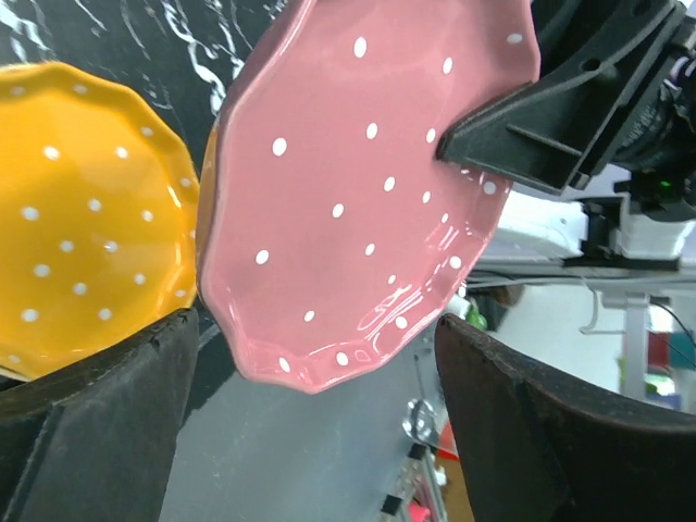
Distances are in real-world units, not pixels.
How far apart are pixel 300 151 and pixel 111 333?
0.716ft

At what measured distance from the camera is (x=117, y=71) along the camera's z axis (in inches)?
13.65

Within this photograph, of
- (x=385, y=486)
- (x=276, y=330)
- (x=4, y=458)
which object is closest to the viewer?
(x=4, y=458)

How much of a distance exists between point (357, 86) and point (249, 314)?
99 millimetres

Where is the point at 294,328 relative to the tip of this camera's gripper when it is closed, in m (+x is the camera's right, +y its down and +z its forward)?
(-0.014, 0.012, 0.064)

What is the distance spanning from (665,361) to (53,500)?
3.70 metres

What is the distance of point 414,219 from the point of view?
0.24m

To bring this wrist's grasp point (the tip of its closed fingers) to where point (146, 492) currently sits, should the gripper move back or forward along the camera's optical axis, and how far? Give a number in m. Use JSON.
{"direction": "back", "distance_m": 0.043}

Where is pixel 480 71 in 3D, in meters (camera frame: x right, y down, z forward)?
(0.061, -0.089, 0.224)

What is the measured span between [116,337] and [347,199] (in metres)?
0.21

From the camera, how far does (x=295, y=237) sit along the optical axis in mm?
193

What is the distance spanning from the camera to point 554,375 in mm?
96

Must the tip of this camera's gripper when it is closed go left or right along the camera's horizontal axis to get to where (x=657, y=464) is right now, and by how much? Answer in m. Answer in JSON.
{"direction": "right", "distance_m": 0.046}

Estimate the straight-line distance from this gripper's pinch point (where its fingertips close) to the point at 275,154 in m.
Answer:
0.06

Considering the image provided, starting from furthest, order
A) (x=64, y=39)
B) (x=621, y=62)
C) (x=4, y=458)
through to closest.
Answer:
1. (x=64, y=39)
2. (x=621, y=62)
3. (x=4, y=458)

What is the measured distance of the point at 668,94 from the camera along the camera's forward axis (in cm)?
28.6

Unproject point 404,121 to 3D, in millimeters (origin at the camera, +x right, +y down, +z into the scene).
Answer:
(24, -61, 207)

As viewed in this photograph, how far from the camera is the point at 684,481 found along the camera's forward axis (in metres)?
0.05

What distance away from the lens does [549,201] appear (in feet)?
1.83

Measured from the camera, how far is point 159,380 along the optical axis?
114 millimetres

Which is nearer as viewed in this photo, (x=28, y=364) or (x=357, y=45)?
(x=357, y=45)

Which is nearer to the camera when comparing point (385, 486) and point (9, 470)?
point (9, 470)

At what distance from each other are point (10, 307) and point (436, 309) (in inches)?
9.60

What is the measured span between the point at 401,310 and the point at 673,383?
11.465 feet

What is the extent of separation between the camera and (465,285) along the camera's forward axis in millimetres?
873

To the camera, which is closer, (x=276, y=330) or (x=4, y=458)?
(x=4, y=458)

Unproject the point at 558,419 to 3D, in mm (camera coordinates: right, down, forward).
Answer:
(33, 25, 76)
